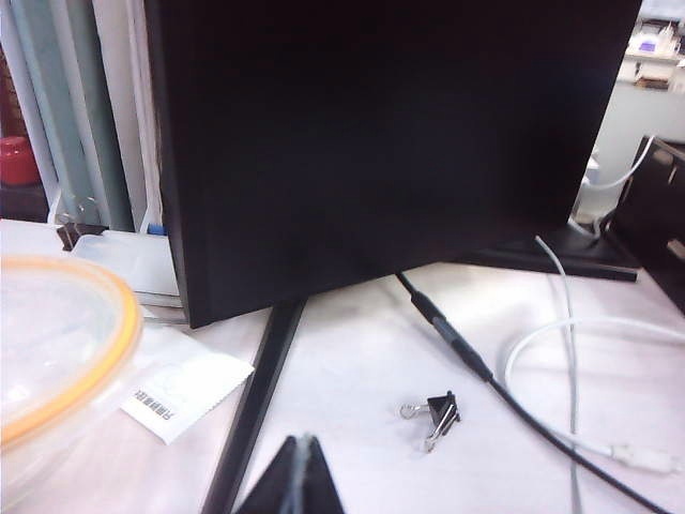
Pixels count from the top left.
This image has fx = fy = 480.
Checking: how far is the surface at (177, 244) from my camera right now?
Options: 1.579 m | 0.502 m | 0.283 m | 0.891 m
0.283 m
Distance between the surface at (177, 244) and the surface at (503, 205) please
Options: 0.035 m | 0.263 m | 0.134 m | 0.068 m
0.263 m
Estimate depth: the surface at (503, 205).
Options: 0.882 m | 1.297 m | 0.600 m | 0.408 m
0.408 m
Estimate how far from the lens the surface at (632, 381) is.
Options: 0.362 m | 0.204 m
0.362 m
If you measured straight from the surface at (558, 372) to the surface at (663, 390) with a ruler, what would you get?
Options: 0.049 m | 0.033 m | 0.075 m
0.075 m
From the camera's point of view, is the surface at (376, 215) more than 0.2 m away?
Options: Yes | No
Yes
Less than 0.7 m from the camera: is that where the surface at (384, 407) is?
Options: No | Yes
Yes
